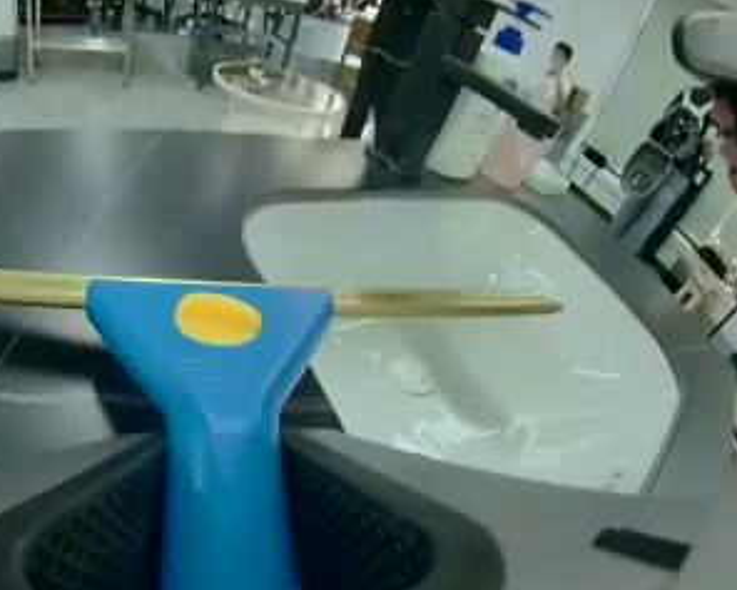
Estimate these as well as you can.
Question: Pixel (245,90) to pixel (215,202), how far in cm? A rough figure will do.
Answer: 150 cm.

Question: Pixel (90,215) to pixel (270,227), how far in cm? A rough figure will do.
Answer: 14 cm.

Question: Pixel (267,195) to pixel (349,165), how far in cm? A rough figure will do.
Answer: 12 cm.

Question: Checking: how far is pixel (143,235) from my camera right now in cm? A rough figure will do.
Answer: 21 cm.

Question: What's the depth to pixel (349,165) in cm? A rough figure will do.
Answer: 39 cm.

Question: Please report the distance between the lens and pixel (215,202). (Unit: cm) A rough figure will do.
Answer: 26 cm.

